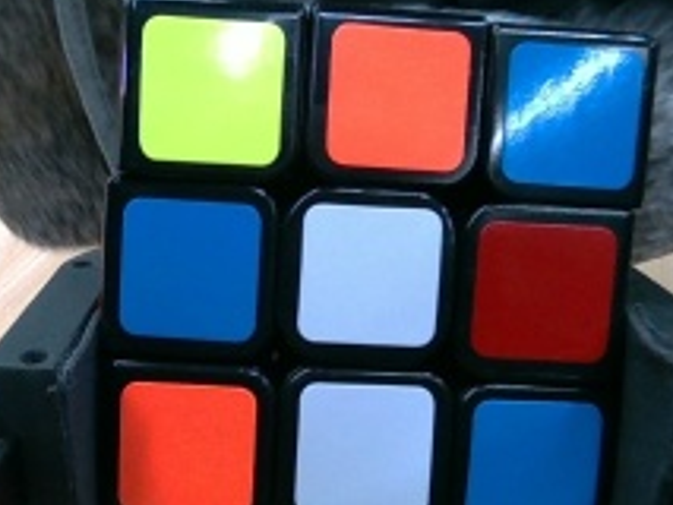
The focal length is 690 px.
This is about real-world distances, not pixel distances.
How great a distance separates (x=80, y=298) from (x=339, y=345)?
34 millimetres

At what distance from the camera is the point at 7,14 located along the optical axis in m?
0.123

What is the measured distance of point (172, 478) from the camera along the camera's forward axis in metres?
0.081

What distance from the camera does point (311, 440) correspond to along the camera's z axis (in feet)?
0.269

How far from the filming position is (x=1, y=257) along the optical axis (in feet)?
1.022

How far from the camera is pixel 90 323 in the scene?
0.081 meters

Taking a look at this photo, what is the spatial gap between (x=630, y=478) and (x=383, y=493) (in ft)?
0.095

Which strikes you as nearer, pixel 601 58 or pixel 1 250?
pixel 601 58

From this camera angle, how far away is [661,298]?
0.092m

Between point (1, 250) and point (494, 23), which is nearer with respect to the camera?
point (494, 23)

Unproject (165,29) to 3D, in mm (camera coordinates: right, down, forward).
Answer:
(-19, -25, 76)

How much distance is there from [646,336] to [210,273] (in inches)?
2.00

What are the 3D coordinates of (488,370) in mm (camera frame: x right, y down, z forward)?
(18, 14, 85)

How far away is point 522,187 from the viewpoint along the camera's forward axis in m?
0.083

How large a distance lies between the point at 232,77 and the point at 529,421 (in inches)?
2.12

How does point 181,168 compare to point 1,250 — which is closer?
point 181,168

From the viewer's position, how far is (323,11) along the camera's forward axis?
0.255 feet

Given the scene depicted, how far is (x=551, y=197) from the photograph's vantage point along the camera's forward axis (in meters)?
0.084

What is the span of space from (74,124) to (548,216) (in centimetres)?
9.7

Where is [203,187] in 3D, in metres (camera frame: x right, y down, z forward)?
(-0.016, -0.007, 0.079)

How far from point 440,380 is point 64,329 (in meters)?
0.045
